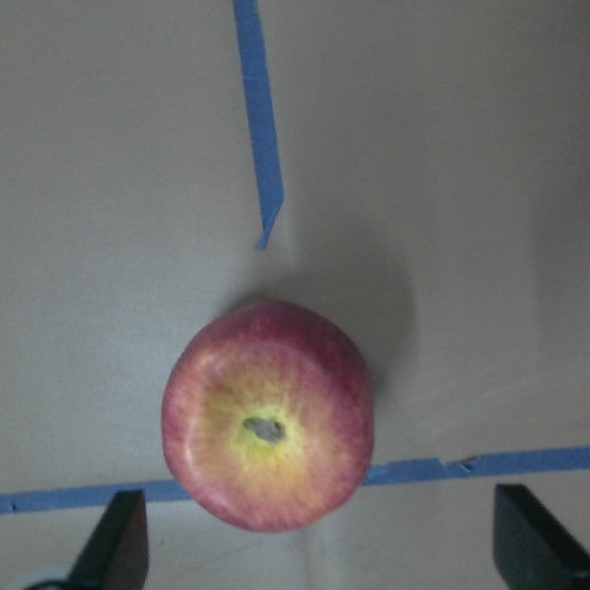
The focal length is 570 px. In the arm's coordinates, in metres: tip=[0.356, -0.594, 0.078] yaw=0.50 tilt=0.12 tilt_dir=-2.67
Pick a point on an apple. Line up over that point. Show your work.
Apple: at (267, 402)
Going straight down, the gripper lands at: (318, 482)
Offset right in the picture ~ -0.015 m
Offset up in the picture ~ 0.025 m
Picture right, in the arm's axes = (cos(yaw), sin(yaw)) = (cos(0.50), sin(0.50)) = (0.878, 0.479)
Picture up, in the arm's axes = (-sin(yaw), cos(yaw)) = (-0.479, 0.878)
Move = offset right * picture right + offset up * picture up = -0.015 * (0.878, 0.479) + 0.025 * (-0.479, 0.878) = (-0.025, 0.015) m
Goal = tip + move = (0.356, -0.594) + (-0.025, 0.015) = (0.331, -0.579) m
Length of the move = sqrt((-0.025)**2 + 0.015**2) = 0.029 m
Lined up before the move (within 0.02 m)? 0.029 >= 0.02, so no
